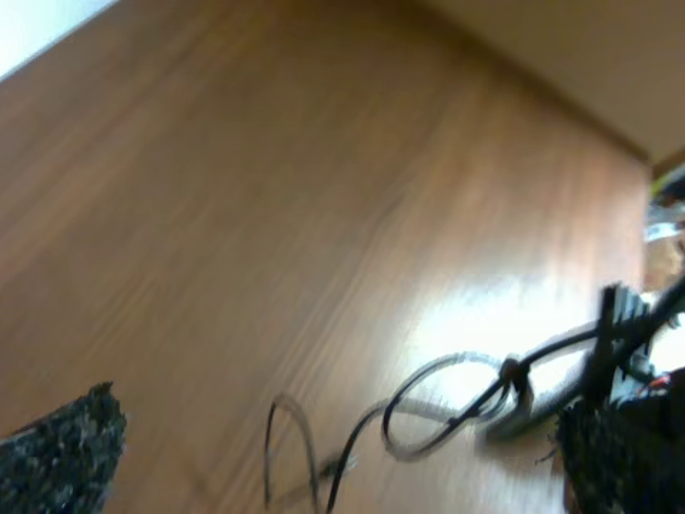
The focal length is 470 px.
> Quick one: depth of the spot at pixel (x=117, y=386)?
The estimated depth of the spot at pixel (x=117, y=386) from the camera is 39.1 centimetres.
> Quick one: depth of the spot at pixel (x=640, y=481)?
The estimated depth of the spot at pixel (x=640, y=481) from the camera is 7.3 centimetres.
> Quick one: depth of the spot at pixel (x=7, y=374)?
The estimated depth of the spot at pixel (x=7, y=374) from the camera is 36.9 centimetres.
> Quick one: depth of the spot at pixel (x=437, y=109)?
The estimated depth of the spot at pixel (x=437, y=109) from the camera is 67.9 centimetres.
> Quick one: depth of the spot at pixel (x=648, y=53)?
The estimated depth of the spot at pixel (x=648, y=53) from the camera is 70.7 centimetres.
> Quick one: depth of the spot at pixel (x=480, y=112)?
The estimated depth of the spot at pixel (x=480, y=112) from the camera is 71.2 centimetres.
